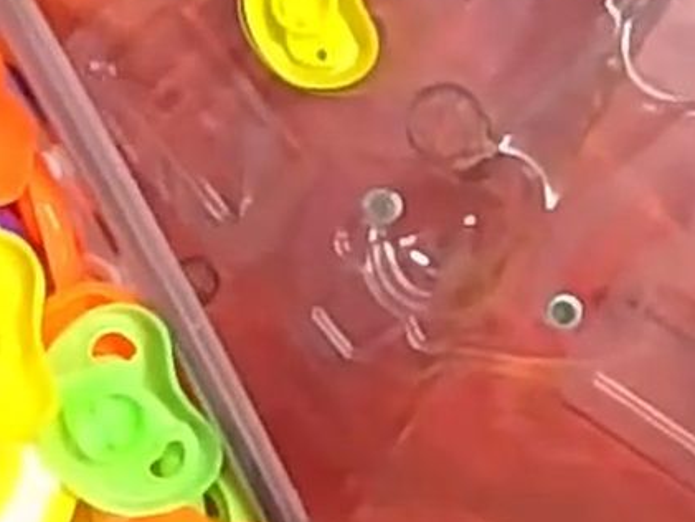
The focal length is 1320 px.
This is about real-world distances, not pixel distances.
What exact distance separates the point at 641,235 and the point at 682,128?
31 millimetres

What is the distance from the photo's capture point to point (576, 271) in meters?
0.37

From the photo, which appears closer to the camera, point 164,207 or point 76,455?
point 76,455

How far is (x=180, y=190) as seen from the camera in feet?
1.19

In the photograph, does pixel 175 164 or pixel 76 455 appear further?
pixel 175 164

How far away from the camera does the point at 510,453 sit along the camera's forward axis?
0.37 m

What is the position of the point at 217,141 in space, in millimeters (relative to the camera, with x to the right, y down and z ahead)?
(-36, -33, 365)

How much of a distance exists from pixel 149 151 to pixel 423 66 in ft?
0.26

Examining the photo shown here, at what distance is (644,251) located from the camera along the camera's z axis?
36.7 cm

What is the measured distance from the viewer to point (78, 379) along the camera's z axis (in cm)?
26.5

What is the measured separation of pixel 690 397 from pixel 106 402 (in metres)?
0.17

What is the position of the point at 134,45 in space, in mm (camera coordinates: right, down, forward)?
(-59, -59, 361)

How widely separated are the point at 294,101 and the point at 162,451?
0.12 m

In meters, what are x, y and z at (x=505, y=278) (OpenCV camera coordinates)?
(0.044, 0.005, 0.367)

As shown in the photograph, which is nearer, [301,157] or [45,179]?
[45,179]

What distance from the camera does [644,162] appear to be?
0.37 metres

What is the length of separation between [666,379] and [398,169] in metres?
0.09

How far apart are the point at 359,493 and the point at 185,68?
12.7 centimetres

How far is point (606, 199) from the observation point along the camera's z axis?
0.37m

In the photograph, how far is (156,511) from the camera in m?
0.28

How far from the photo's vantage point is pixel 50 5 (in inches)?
13.92
